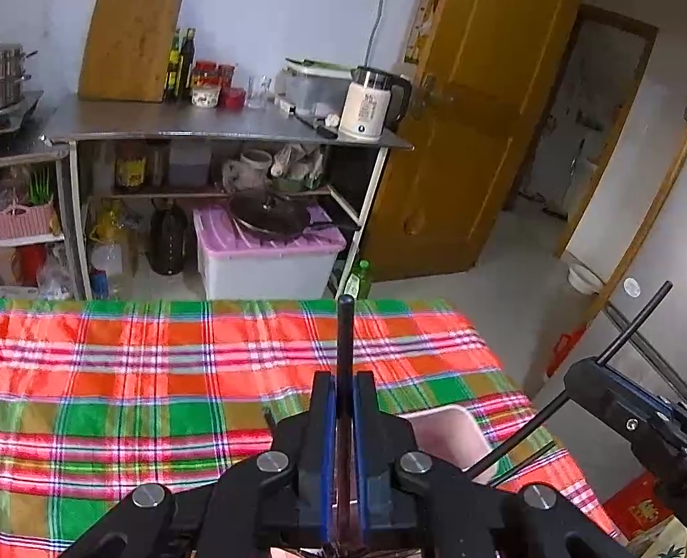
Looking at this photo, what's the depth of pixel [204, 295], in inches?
roughly 61.1 inches
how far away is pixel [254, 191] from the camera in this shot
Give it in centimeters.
roughly 144.8 centimeters
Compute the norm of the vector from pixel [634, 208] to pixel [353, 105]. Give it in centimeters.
roughly 226.7 centimeters
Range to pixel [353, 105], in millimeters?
roughly 1221 millimeters
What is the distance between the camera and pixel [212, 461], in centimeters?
roughly 32.9 centimeters
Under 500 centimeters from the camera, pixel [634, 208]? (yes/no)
yes
